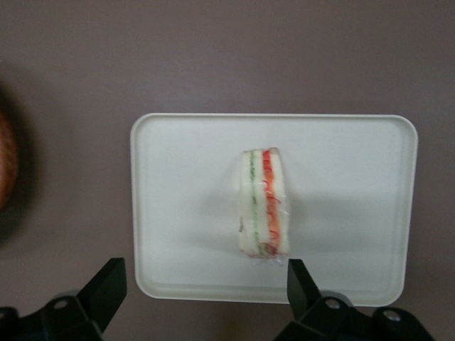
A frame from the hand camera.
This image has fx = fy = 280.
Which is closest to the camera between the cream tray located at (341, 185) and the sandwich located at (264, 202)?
It looks like the sandwich is nearer.
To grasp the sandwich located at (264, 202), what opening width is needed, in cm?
I'd say 5.8 centimetres.
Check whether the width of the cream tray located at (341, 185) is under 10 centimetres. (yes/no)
no
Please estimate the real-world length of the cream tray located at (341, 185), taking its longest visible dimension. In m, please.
It comes to about 0.385 metres.
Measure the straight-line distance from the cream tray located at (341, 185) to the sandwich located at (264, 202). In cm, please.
Roughly 12.7 centimetres.
